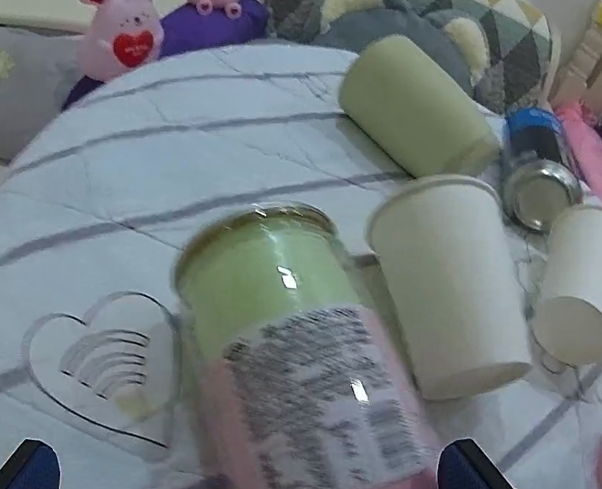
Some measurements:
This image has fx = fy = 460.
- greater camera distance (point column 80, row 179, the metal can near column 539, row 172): the metal can near column 539, row 172
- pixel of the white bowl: not found
